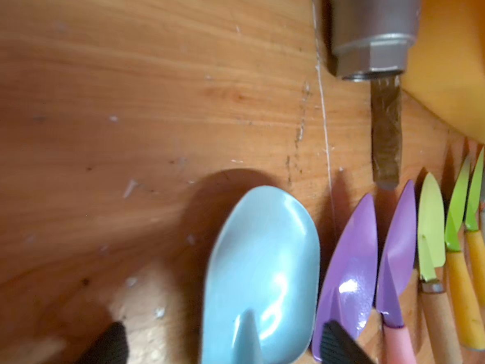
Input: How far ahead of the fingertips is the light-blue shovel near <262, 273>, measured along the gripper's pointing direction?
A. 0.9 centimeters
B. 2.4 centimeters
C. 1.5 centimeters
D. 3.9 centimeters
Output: D
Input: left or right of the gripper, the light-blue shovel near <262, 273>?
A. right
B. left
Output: A
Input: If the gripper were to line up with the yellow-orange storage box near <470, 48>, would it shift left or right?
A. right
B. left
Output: A
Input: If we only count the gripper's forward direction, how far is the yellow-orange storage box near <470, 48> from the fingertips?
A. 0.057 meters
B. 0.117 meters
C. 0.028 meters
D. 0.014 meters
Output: B
